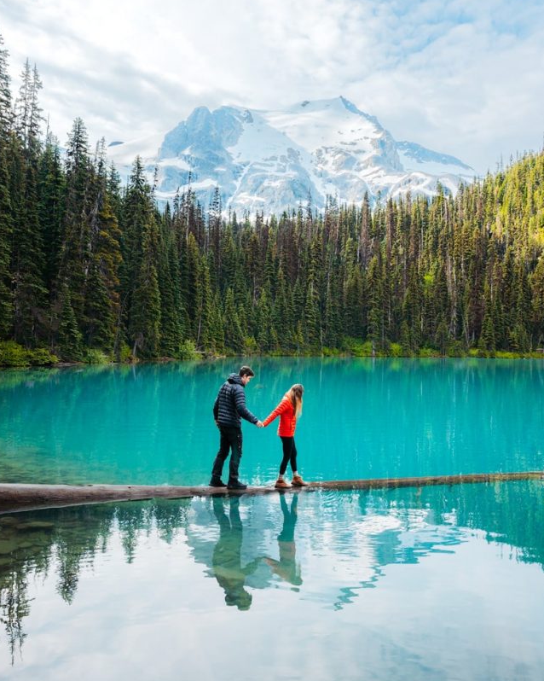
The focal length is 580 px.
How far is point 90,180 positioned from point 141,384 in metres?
28.0

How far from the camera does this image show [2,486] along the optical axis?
32.0 ft

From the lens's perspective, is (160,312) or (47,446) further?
(160,312)

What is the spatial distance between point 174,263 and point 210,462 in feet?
198

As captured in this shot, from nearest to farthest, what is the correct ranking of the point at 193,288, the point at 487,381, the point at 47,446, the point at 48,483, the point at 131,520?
the point at 131,520 < the point at 48,483 < the point at 47,446 < the point at 487,381 < the point at 193,288

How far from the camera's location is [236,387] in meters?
11.4

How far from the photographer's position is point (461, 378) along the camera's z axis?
59.3m

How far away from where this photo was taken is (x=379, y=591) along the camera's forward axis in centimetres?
745

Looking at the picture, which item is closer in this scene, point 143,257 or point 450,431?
point 450,431

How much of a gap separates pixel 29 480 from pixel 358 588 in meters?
9.12

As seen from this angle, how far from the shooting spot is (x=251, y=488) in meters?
11.7

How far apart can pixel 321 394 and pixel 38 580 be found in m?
32.8

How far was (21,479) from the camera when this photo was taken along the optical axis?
44.6 ft

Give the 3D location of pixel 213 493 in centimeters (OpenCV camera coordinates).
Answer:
(-116, 302, 1146)

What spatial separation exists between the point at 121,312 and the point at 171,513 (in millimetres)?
53985

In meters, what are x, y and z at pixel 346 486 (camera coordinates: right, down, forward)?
(1.57, 3.08, 12.29)

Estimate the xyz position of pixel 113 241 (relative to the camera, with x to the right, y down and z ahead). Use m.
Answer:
(-16.11, -10.02, 58.48)

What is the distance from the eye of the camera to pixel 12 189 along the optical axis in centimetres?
5236

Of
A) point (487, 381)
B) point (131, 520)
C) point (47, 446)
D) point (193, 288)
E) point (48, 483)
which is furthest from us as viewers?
point (193, 288)

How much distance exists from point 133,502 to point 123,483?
104 inches

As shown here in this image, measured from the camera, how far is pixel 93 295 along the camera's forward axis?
183 ft

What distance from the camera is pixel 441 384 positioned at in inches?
2016
